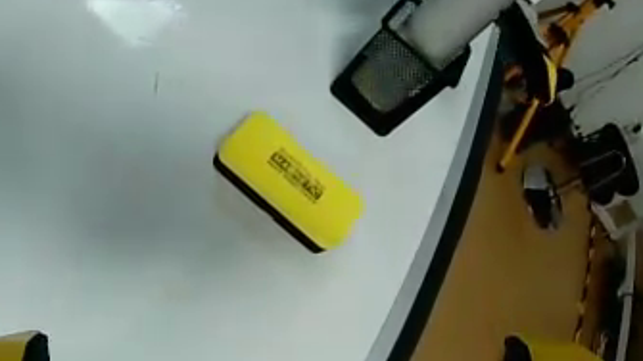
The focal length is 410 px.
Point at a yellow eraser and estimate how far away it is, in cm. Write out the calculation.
Location: (315, 206)
Edge pixels: (232, 133), (346, 233)
Size in the image = √((346 − 232)² + (233 − 133)²) = 152 px
Actual size ≈ 11.0 cm
Depth = focal length × actual size / size in the image = 410 × 11.0 / 152 = 29.7 cm
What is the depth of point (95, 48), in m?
0.299
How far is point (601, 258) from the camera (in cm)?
183.7
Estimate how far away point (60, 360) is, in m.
0.203
